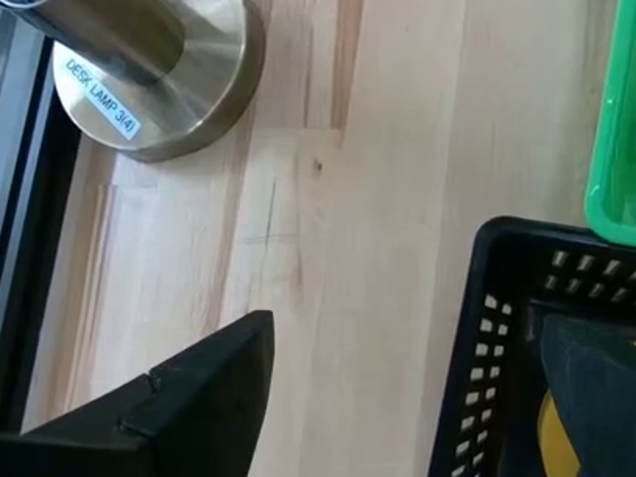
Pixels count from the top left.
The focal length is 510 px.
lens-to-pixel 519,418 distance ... 6.6 in
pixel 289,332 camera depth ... 8.2 in
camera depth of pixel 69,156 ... 10.6 in
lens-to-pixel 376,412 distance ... 7.4 in
